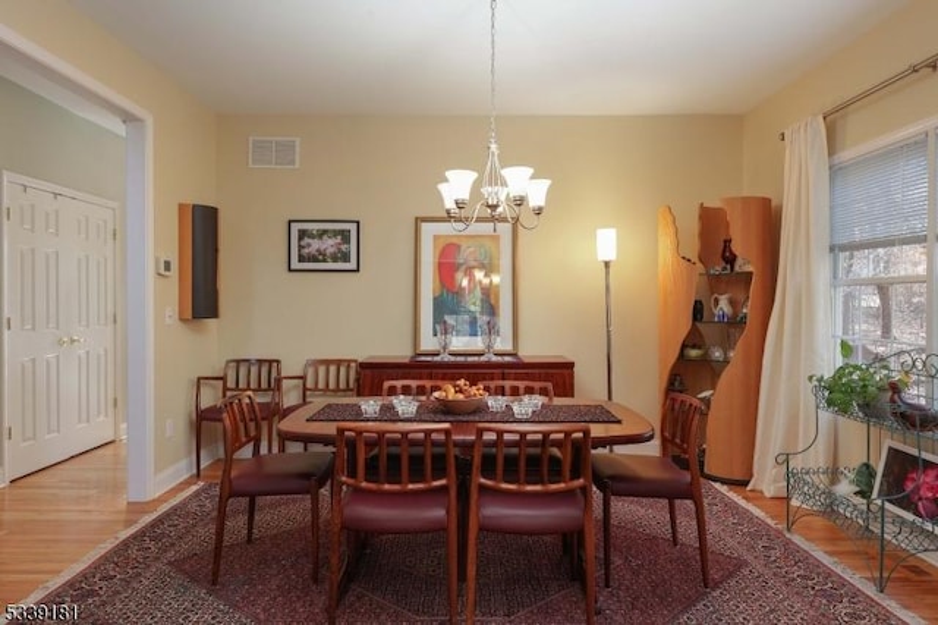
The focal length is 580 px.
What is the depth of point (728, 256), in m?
4.141
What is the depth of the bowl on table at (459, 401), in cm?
269.5
